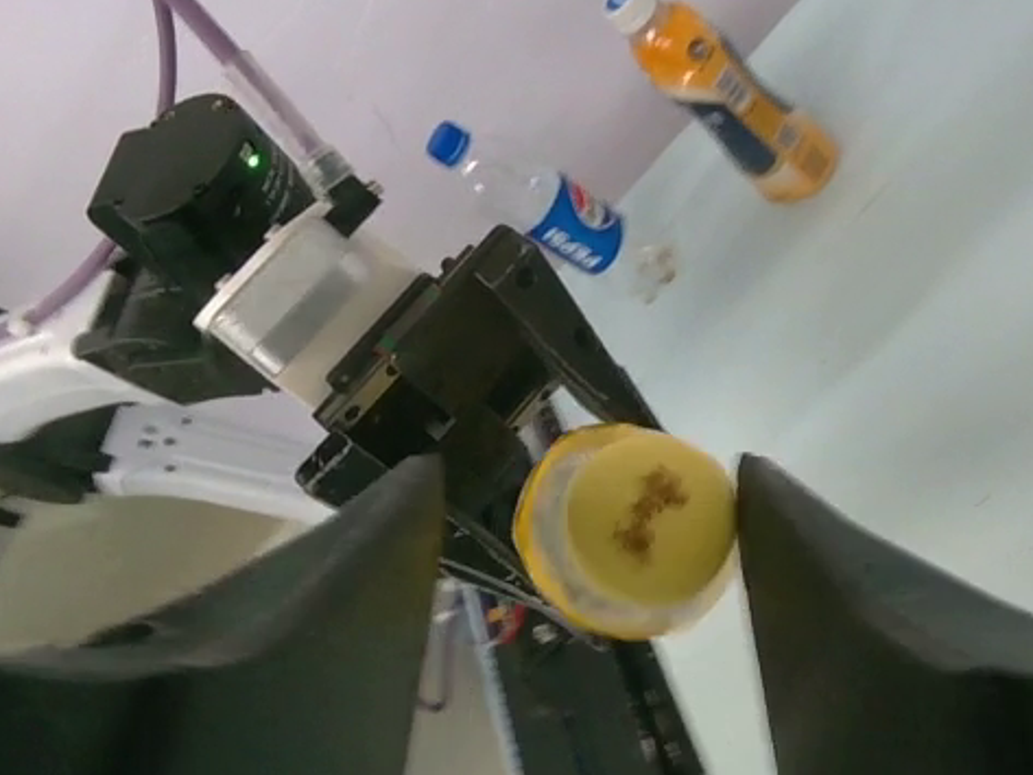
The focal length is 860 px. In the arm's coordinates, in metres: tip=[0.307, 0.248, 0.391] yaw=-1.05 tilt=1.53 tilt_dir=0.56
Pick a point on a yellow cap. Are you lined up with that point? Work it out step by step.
Yellow cap: at (651, 501)
Going straight down, the gripper lands at: (588, 466)
Offset right in the image ≈ 0.009 m
Offset up in the image ≈ -0.007 m
Image right, in the arm's axes = (cos(yaw), sin(yaw)) = (cos(-1.05), sin(-1.05)) = (0.498, -0.867)
Image up, in the arm's axes = (-sin(yaw), cos(yaw)) = (0.867, 0.498)
Move = offset right × image right + offset up × image up = 0.009 × (0.498, -0.867) + (-0.007) × (0.867, 0.498) = (-0.002, -0.011) m
Goal = tip + move = (0.307, 0.248) + (-0.002, -0.011) = (0.305, 0.237) m
Distance to move = √((-0.002)² + (-0.011)²) = 0.011 m
Lined up (within 0.02 m)? 0.011 < 0.02, so yes
